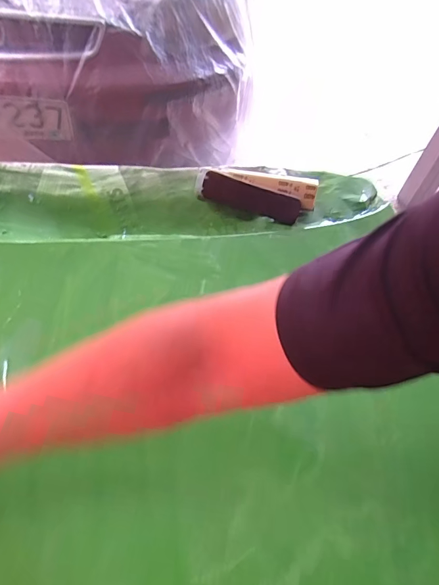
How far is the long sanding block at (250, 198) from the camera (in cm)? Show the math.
Opposite edges: (202, 183), (298, 216)
True span ≈ 16.0 cm
Span in pixels = √((298 − 202)² + (216 − 183)²) = 102 px
Focal length ≈ 390 px
Depth = focal length × true span ÷ span in pixels = 390 × 16.0 ÷ 102 = 61.2 cm
